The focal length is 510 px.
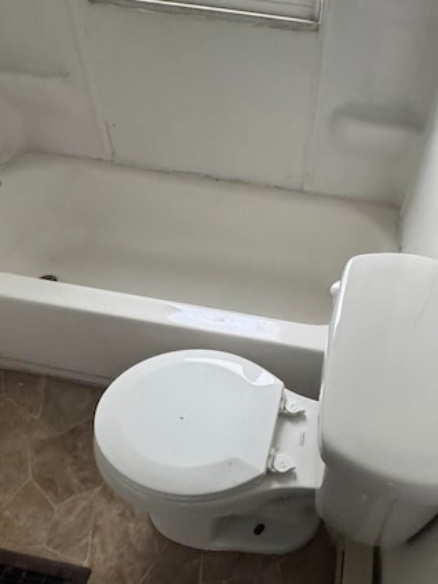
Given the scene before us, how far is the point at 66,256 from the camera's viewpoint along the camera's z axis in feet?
6.66

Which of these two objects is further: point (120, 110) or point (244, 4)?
point (120, 110)

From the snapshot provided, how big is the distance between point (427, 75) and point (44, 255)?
4.78ft

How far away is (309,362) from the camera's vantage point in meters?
1.31

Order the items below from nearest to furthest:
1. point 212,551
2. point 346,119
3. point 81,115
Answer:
point 212,551 → point 346,119 → point 81,115

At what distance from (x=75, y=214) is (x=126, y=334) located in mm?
778

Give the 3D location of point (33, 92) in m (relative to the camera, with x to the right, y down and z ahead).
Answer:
(-0.59, -0.65, 1.81)

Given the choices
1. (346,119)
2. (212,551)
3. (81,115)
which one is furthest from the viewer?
(81,115)

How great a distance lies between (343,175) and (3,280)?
1.09m

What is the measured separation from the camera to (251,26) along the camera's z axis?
1459 millimetres

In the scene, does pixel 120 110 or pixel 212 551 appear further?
pixel 120 110

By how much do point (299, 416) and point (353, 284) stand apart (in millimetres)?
377

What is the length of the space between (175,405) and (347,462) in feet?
1.72

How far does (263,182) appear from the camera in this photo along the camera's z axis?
1.79 m

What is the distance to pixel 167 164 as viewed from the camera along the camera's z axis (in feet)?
6.12

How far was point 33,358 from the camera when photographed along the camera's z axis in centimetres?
164

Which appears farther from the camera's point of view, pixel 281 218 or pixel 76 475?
pixel 281 218

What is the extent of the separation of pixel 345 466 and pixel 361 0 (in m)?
1.21

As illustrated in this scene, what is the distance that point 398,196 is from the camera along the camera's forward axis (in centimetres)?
167

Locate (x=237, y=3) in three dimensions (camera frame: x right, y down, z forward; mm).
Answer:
(64, -810, 1466)

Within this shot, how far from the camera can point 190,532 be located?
1190 millimetres

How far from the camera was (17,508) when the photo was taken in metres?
1.39

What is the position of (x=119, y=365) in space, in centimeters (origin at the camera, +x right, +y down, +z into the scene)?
(-28, 22, 153)
